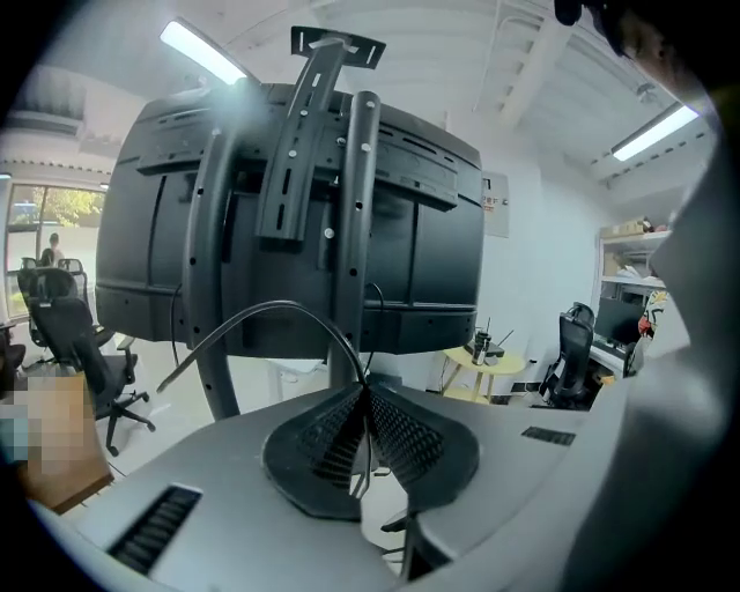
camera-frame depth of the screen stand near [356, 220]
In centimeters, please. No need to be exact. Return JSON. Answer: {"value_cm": 23}
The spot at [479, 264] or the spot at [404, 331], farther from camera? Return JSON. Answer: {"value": "spot at [479, 264]"}
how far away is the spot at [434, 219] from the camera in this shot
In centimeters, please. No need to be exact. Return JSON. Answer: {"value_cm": 43}
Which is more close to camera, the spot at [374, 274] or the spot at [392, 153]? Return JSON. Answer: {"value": "spot at [392, 153]"}
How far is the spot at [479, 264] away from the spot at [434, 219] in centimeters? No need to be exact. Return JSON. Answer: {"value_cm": 23}
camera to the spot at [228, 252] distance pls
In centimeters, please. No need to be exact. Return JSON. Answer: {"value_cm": 26}
